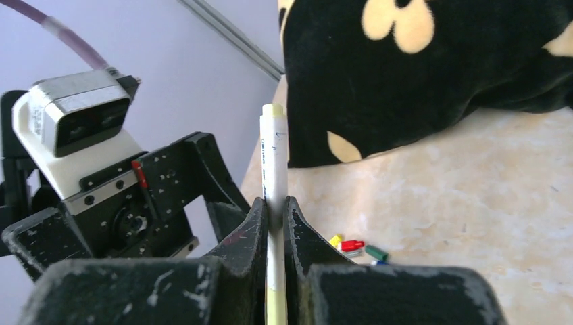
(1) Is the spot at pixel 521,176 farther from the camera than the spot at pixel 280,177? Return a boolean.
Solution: true
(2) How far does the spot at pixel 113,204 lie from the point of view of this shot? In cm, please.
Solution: 18.8 centimetres
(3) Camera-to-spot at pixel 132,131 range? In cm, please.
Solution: 61.5 centimetres
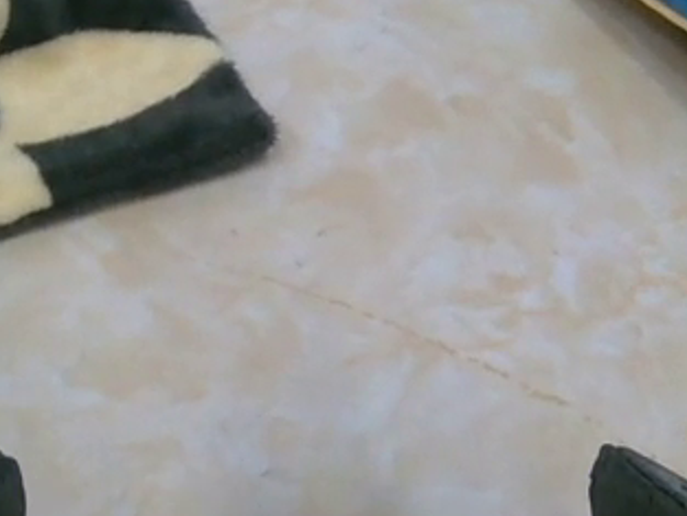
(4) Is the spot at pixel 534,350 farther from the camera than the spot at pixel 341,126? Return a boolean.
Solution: false
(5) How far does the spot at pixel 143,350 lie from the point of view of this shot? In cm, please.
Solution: 23.5 centimetres
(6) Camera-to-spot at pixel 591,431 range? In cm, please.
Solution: 23.2 centimetres
